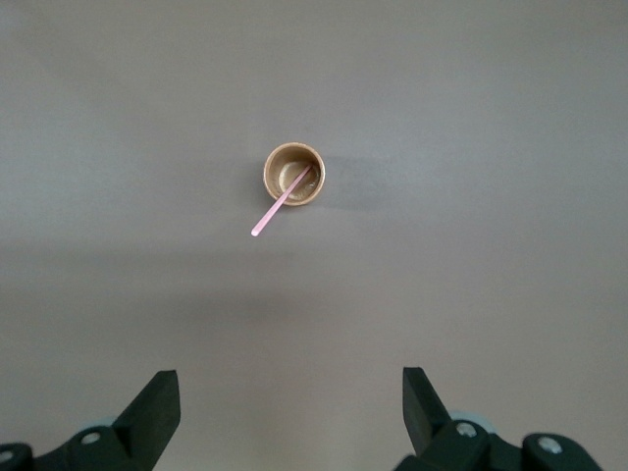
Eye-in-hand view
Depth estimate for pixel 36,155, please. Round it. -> Looks like 0.62 m.
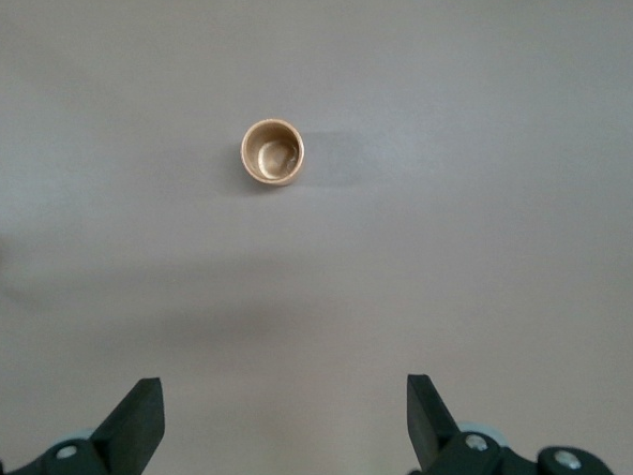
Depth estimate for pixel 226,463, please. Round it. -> Looks like 0.70 m.
